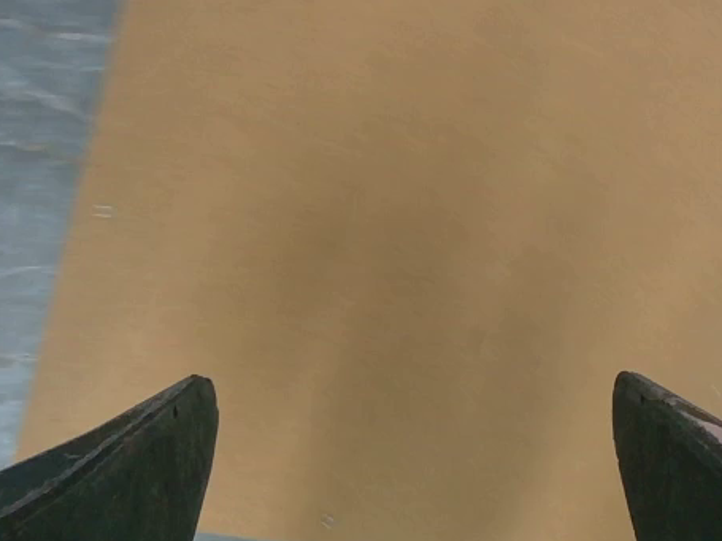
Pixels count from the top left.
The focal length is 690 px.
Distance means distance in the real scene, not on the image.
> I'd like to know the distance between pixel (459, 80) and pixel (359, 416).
~14.9 cm
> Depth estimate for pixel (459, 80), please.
~29.5 cm
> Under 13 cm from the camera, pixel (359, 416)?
No
